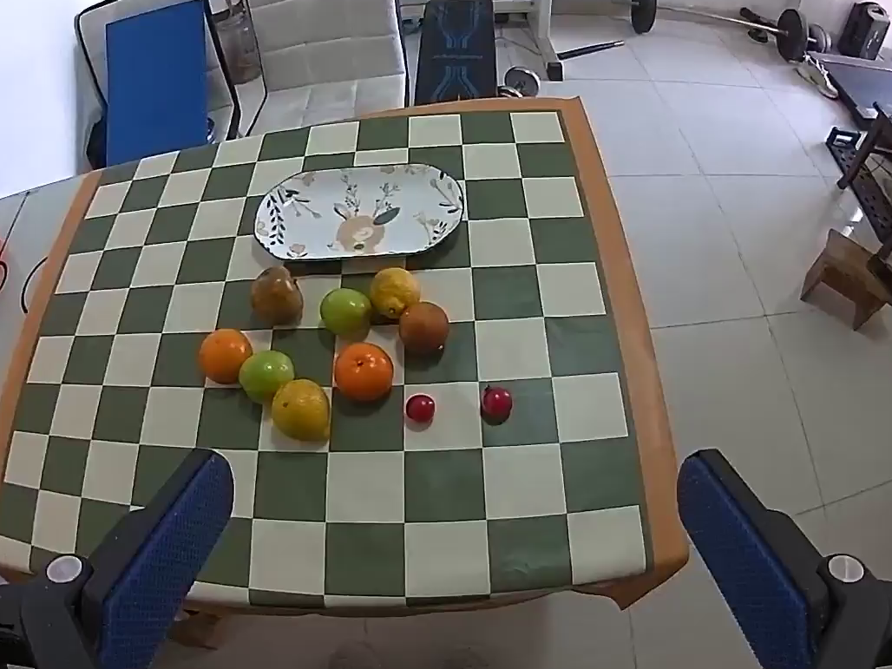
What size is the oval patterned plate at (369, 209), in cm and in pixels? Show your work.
True span ≈ 27.9 cm
Edges: (256, 218), (464, 205)
Apparent span = √((464 - 256)² + (218 - 205)²) = 208 px
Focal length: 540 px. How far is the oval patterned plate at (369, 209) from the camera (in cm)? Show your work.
Depth = focal length × true span / apparent span = 540 × 27.9 / 208 = 72.4 cm
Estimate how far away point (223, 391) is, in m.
0.573
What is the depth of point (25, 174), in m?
0.946
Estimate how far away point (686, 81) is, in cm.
206.7
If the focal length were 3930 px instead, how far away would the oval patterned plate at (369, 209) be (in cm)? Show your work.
Depth = focal length × true span / apparent span = 3930 × 27.9 / 208 = 527.1 cm
